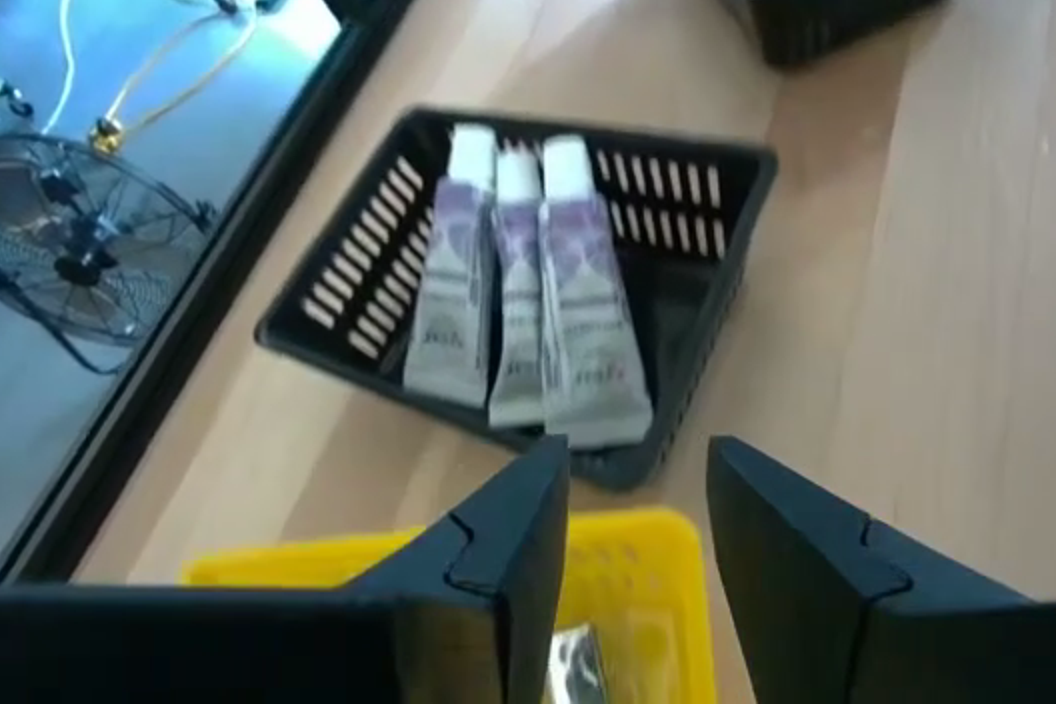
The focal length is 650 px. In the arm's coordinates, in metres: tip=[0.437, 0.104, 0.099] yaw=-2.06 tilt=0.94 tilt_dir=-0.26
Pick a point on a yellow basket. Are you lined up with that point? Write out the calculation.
Yellow basket: at (611, 583)
Spot straight below the gripper: (681, 533)
Offset right in the picture ~ -0.023 m
Offset up in the picture ~ -0.003 m
Picture right, in the arm's axes = (cos(yaw), sin(yaw)) = (cos(-2.06), sin(-2.06)) = (-0.470, -0.883)
Picture up, in the arm's axes = (-sin(yaw), cos(yaw)) = (0.883, -0.470)
Move = offset right * picture right + offset up * picture up = -0.023 * (-0.470, -0.883) + (-0.003) * (0.883, -0.470) = (0.008, 0.022) m
New position = tip + move = (0.437, 0.104) + (0.008, 0.022) = (0.445, 0.126) m
Distance to move = sqrt(0.008**2 + 0.022**2) = 0.023 m
Lined up (within 0.02 m)? 0.023 >= 0.02, so no
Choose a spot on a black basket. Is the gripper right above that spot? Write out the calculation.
Black basket: at (339, 285)
Spot straight below the gripper: (681, 533)
Offset right in the picture ~ -0.123 m
Offset up in the picture ~ 0.110 m
Picture right, in the arm's axes = (cos(yaw), sin(yaw)) = (cos(-2.06), sin(-2.06)) = (-0.470, -0.883)
Picture up, in the arm's axes = (-sin(yaw), cos(yaw)) = (0.883, -0.470)
Move = offset right * picture right + offset up * picture up = -0.123 * (-0.470, -0.883) + 0.110 * (0.883, -0.470) = (0.155, 0.057) m
New position = tip + move = (0.437, 0.104) + (0.155, 0.057) = (0.592, 0.161) m
Distance to move = sqrt(0.155**2 + 0.057**2) = 0.165 m
Lined up (within 0.02 m)? 0.165 >= 0.02, so no
